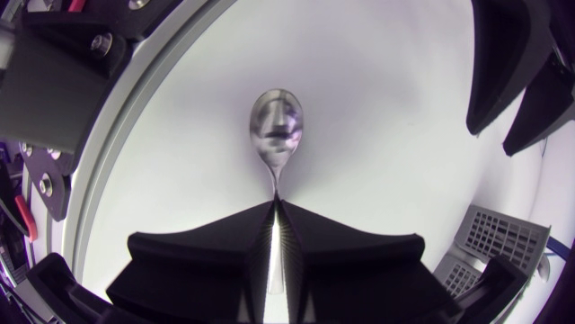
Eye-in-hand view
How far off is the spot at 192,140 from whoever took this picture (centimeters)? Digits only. 11.3
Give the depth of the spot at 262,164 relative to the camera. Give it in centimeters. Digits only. 11.9
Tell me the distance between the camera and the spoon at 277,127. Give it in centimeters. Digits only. 9.8
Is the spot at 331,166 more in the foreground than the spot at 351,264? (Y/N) N
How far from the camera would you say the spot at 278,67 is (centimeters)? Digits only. 11.6
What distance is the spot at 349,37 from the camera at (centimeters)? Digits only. 11.9
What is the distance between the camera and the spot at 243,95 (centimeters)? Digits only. 11.5
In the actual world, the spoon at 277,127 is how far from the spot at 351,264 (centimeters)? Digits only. 7.4
